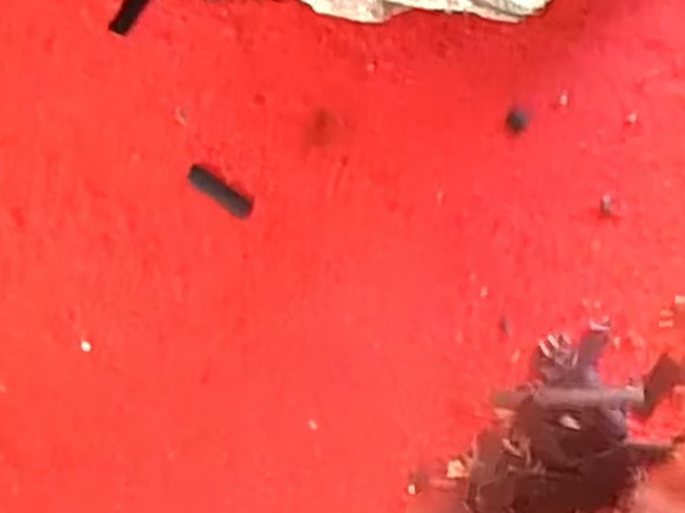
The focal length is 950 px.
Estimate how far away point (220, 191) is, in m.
0.399
